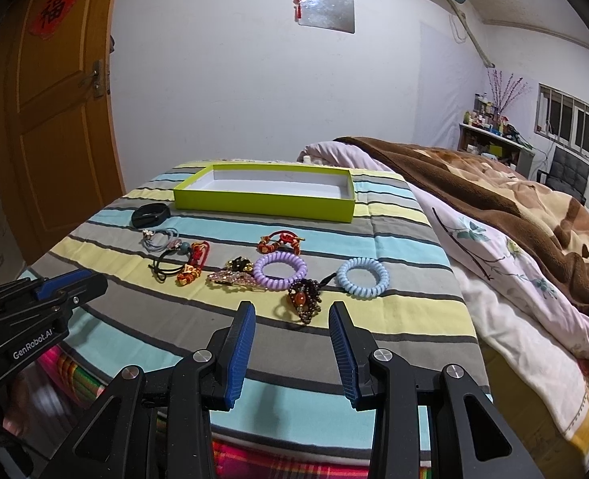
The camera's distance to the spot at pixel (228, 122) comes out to 127 centimeters.
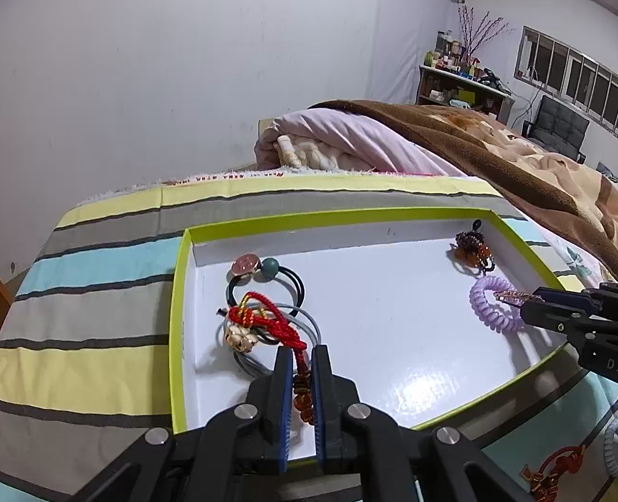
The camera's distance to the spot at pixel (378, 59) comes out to 152 centimeters.
